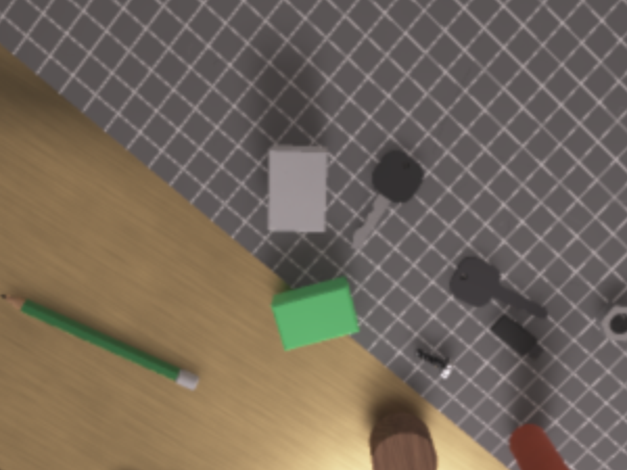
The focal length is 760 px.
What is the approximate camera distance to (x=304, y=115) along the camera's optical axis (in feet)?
1.329

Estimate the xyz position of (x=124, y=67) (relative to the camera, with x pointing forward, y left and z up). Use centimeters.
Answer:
(40.3, 9.5, 8.3)

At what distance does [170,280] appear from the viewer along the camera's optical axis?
423 mm

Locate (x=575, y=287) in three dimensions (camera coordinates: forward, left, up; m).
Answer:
(0.418, -0.146, -0.029)

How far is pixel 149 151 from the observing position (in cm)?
41.0

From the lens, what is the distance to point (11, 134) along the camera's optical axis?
411 millimetres

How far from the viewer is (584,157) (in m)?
0.406

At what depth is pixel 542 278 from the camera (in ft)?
1.370

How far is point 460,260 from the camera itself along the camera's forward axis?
1.366ft

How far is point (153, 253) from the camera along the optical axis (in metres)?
0.421
